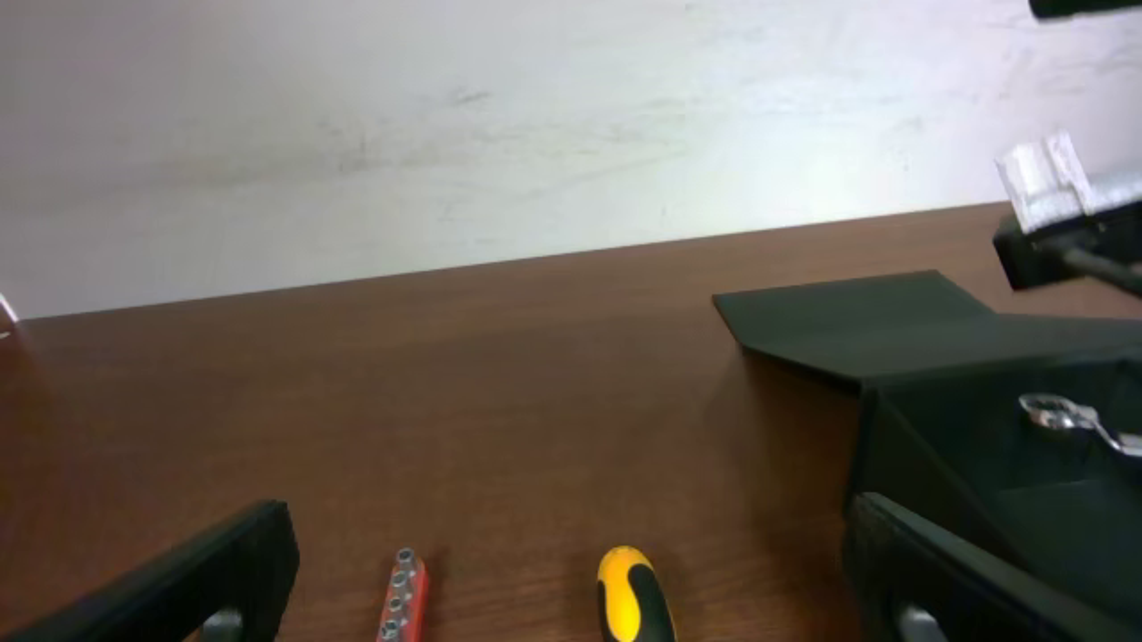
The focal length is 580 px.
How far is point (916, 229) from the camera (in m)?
0.61
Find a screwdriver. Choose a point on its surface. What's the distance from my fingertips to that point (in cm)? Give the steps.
Where the fingertips would meet: at (567, 527), depth: about 9.5 cm
Screwdriver: at (625, 612), depth: about 23.5 cm
Ahead = object depth - fingertip depth = 23.5 - 9.5 = 14.0 cm
Right of the fingertips: about 2.2 cm
Down from the fingertips: about 8.4 cm
Straight-line distance = sqrt(ahead^2 + right^2 + down^2) = sqrt(14.0^2 + 2.2^2 + 8.4^2) = 16.5 cm
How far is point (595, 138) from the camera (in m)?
0.58
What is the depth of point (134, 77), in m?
0.52
